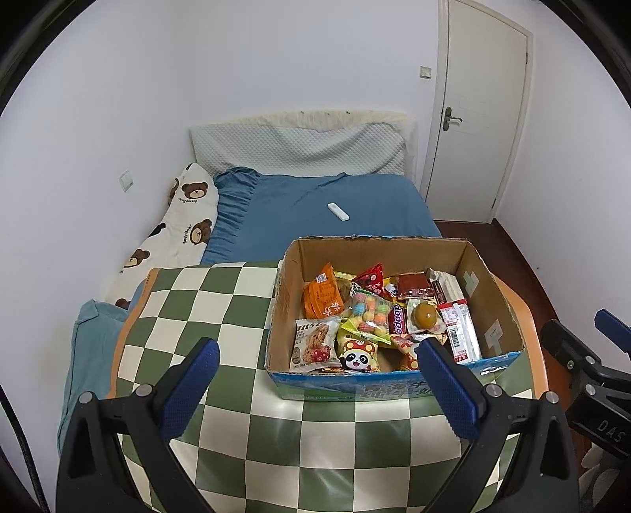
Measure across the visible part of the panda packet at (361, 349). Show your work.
True size ≈ 5.4 cm
Edge pixels: (337, 351), (377, 348)
Size in the image = sqrt((377 - 337)^2 + (351 - 348)^2) = 40 px
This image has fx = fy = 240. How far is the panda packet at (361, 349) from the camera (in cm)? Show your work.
Distance = focal length * true size / size in the image = 240 * 5.4 / 40 = 32.4 cm
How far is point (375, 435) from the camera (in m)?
0.260
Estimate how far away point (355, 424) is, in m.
0.274
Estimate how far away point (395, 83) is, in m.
1.101
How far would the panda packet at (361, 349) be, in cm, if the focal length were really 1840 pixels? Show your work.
Distance = focal length * true size / size in the image = 1840 * 5.4 / 40 = 248.4 cm
